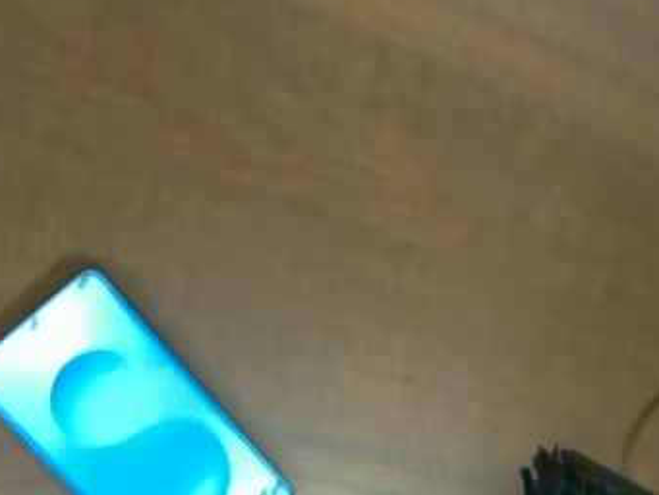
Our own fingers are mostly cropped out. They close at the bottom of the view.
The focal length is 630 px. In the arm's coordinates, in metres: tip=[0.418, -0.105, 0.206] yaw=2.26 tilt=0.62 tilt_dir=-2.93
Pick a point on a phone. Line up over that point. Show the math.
Phone: at (82, 379)
Where the gripper would land: (111, 362)
Gap right in the picture ≈ -0.013 m
Gap up in the picture ≈ -0.008 m
Picture right, in the arm's axes = (cos(yaw), sin(yaw)) = (cos(2.26), sin(2.26)) = (-0.636, 0.772)
Picture up, in the arm's axes = (-sin(yaw), cos(yaw)) = (-0.772, -0.636)
Move = gap right × picture right + gap up × picture up = -0.013 × (-0.636, 0.772) + (-0.008) × (-0.772, -0.636) = (0.014, -0.005) m
Goal = tip + move = (0.418, -0.105) + (0.014, -0.005) = (0.432, -0.110) m
Distance to move = √(0.014² + (-0.005)²) = 0.015 m
Lined up already (within 0.02 m)? 0.015 < 0.02, so yes
